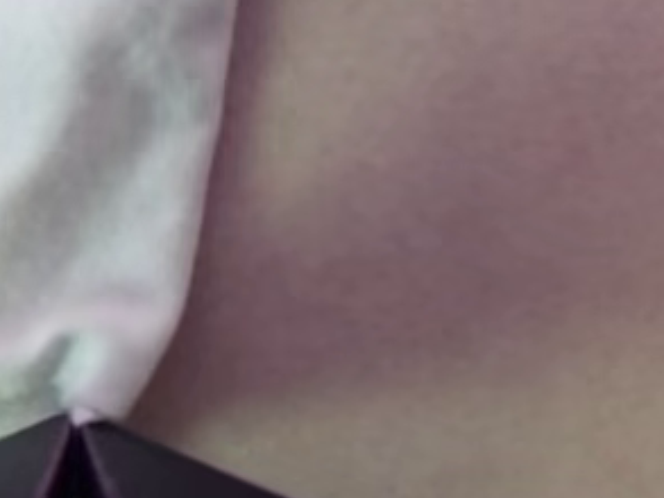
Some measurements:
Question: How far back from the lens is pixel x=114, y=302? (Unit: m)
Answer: 0.105 m.

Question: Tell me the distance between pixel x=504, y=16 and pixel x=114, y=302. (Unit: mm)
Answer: Straight line: 69 mm.

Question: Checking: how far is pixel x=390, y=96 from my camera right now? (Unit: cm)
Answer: Depth: 10.9 cm.

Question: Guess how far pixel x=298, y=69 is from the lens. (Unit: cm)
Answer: 10.7 cm from the camera.

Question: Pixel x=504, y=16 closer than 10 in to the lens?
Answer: yes

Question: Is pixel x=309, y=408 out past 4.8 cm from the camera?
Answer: yes

